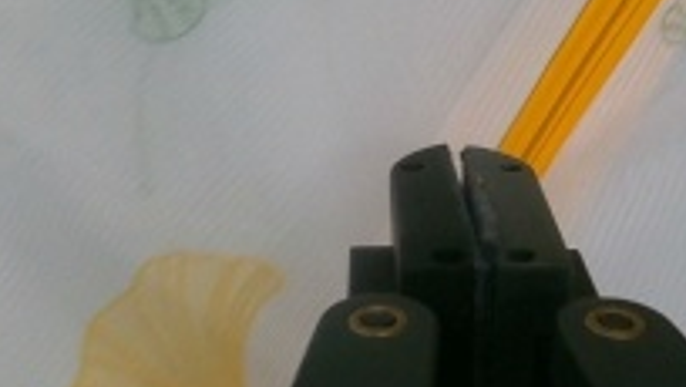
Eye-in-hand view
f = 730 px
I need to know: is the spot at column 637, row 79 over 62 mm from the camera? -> yep
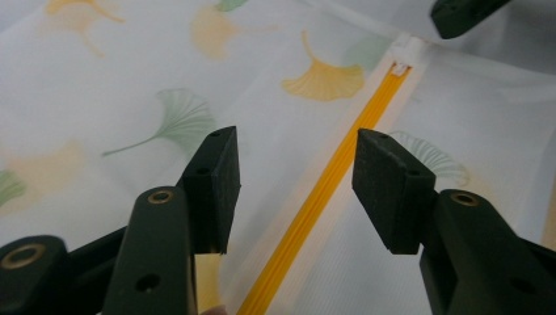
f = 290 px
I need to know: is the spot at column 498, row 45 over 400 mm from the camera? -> nope
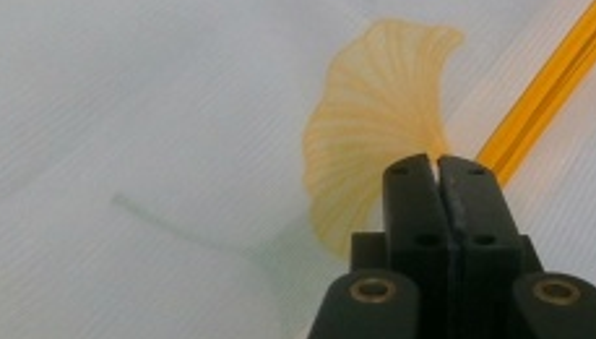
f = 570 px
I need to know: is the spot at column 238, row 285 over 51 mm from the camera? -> yep
